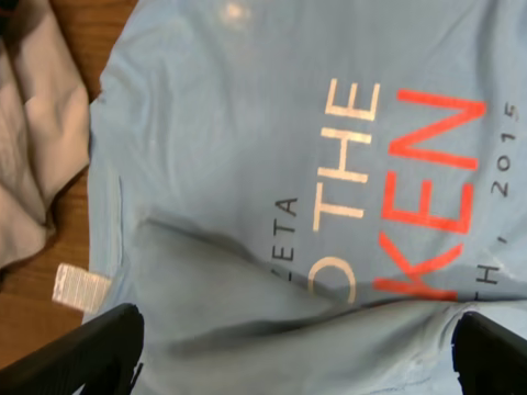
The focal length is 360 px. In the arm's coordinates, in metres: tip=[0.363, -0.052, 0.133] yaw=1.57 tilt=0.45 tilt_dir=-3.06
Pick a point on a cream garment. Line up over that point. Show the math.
Cream garment: pixel (18, 127)
Going straight down, the gripper lands at: (306, 248)
Gap right in the image ≈ -0.162 m
Gap up in the image ≈ 0.071 m
Image right, in the arm's axes = (cos(yaw), sin(yaw)) = (cos(1.57), sin(1.57)) = (0.001, 1.000)
Image up, in the arm's axes = (-sin(yaw), cos(yaw)) = (-1.000, 0.001)
Move = gap right × image right + gap up × image up = -0.162 × (0.001, 1.000) + 0.071 × (-1.000, 0.001) = (-0.071, -0.162) m
New position = tip + move = (0.363, -0.052) + (-0.071, -0.162) = (0.292, -0.214) m
Distance to move = √((-0.071)² + (-0.162)²) = 0.177 m
Lined up to begin with (within 0.02 m)? 0.177 ≥ 0.02, so no
